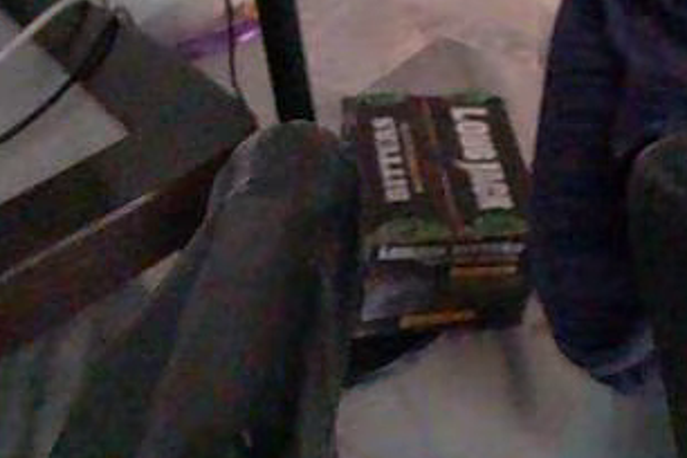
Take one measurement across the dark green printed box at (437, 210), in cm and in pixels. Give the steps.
Actual span ≈ 27.7 cm
Edge pixels: (429, 97), (447, 327)
Span in pixels = sqrt((447 - 429)^2 + (327 - 97)^2) = 231 px
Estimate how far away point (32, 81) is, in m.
0.720
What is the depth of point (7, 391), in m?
1.010
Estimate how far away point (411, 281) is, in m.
0.983
